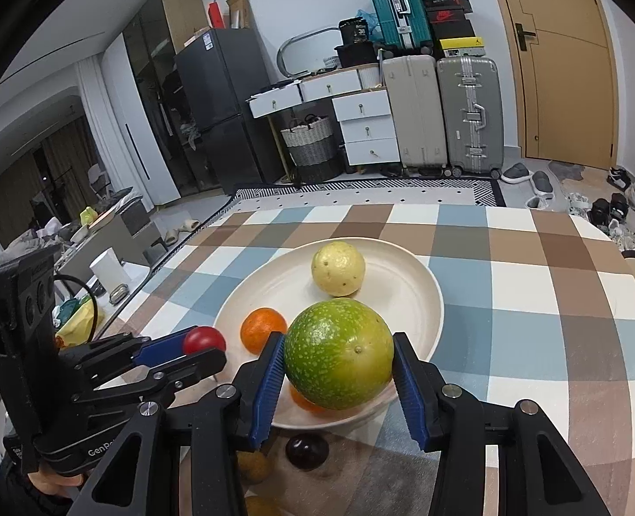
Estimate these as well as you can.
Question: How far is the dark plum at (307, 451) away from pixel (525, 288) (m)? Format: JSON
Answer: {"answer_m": 0.231}

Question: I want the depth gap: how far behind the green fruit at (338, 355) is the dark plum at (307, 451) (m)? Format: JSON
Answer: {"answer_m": 0.045}

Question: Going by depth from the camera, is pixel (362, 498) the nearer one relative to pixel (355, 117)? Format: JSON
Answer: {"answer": true}

